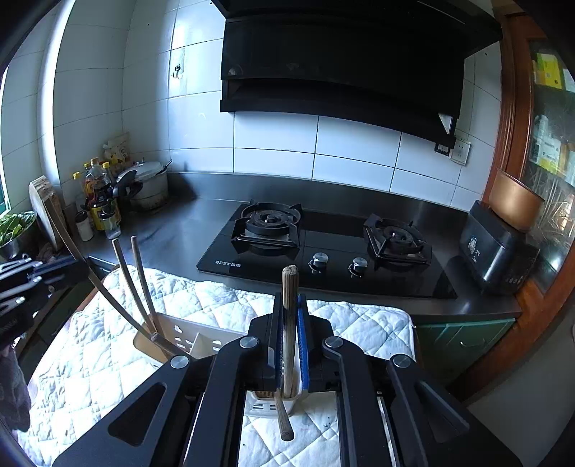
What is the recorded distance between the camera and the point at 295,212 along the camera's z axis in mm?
726

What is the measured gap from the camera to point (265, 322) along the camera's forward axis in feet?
0.308

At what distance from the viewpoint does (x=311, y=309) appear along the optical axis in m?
0.438

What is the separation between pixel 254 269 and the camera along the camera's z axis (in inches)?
22.08

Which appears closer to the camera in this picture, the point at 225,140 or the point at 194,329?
the point at 194,329

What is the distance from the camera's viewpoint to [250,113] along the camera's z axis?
74.2 centimetres

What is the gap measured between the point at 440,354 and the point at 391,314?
1.236 ft

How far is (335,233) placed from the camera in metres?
0.744

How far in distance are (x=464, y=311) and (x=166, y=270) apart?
83.6cm

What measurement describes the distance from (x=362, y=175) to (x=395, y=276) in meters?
0.443

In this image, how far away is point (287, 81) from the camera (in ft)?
2.021

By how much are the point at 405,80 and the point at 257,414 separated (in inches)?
37.42

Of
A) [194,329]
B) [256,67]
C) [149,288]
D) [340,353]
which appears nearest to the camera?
[340,353]

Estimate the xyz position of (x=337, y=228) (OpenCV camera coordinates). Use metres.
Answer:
(0.184, -0.057, 0.777)

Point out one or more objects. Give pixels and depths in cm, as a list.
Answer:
- white slotted plastic holder (180, 341): 24.9 cm
- quilted white cloth (234, 298): 44.6 cm

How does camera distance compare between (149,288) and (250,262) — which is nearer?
(149,288)

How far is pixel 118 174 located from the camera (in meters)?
0.774

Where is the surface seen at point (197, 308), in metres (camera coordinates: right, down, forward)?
(-0.181, 0.130, 0.412)
